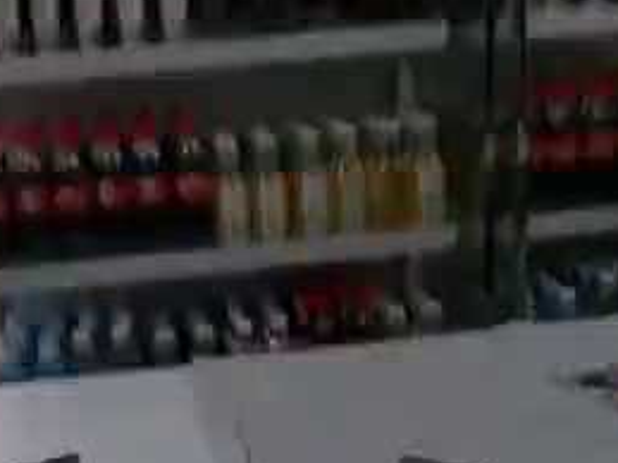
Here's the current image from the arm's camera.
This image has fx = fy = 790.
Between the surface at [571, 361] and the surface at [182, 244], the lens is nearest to the surface at [571, 361].
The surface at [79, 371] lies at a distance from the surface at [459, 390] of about 3ft.
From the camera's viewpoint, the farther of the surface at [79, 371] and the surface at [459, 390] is the surface at [79, 371].
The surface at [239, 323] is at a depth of 5ft.
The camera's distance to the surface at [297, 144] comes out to 5ft.
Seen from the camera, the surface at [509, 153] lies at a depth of 4ft.
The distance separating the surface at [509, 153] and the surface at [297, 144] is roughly 1ft.
